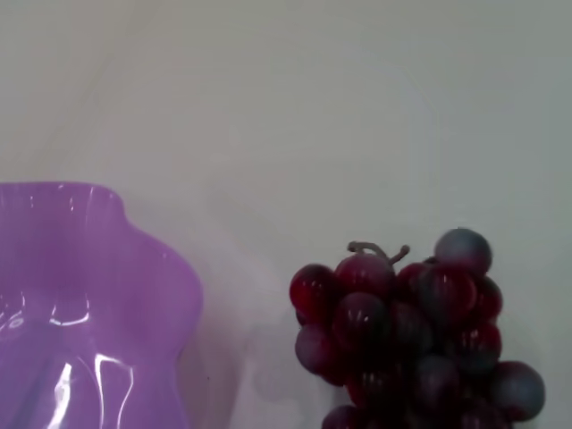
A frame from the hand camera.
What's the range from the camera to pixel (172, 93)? 37.2 cm
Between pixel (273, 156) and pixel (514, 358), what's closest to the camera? Pixel (514, 358)
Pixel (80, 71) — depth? 41.0 cm
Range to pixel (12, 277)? 27.7 cm
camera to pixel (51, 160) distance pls 35.4 cm
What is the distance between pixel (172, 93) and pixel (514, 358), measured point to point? 26.9 cm
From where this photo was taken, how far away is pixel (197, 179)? 31.8 cm
